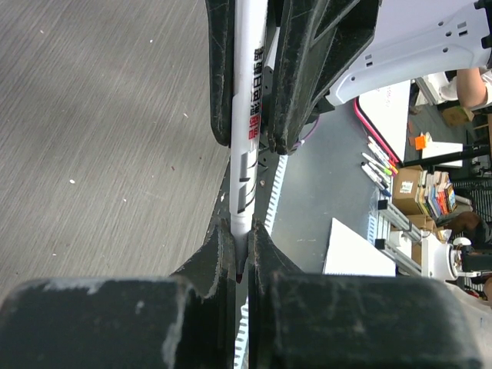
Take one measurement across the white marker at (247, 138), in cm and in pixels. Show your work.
Physical span ≈ 1.0 cm
Edges: (231, 138), (258, 138)
Span in pixels = 258 − 231 = 27 px
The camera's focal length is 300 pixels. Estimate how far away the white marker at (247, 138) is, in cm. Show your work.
Depth = focal length × physical span / span in pixels = 300 × 1.0 / 27 = 11.1 cm
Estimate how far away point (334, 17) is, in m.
0.110
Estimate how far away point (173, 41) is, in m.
0.459
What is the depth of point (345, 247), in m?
0.699
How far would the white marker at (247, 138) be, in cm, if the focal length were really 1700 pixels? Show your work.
Depth = focal length × physical span / span in pixels = 1700 × 1.0 / 27 = 63.0 cm
